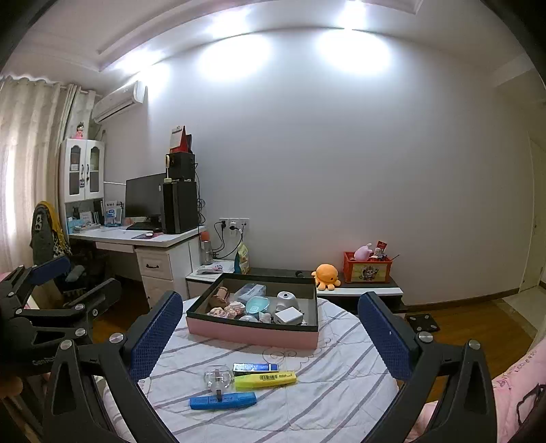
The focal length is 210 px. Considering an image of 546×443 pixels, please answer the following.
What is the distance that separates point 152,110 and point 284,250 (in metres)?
1.85

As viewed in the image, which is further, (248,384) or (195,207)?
(195,207)

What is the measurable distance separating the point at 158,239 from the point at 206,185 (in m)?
0.60

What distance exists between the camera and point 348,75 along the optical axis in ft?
4.01

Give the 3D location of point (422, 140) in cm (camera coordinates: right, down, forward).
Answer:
(121.5, -73.8, 120.7)

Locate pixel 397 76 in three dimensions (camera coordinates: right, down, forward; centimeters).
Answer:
(106.9, -130.9, 112.2)

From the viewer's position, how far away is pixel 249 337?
384mm

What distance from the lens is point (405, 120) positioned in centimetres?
120.7

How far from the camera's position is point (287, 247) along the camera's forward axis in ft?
5.18

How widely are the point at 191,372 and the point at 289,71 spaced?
6.125ft

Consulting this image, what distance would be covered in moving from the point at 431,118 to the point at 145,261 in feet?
8.01

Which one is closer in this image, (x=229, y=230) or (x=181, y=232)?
(x=181, y=232)

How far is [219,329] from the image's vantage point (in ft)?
1.29

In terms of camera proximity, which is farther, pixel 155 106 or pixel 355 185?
pixel 155 106

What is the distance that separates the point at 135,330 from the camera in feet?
0.23

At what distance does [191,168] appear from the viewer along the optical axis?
4.784ft

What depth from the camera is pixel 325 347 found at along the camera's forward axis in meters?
0.36
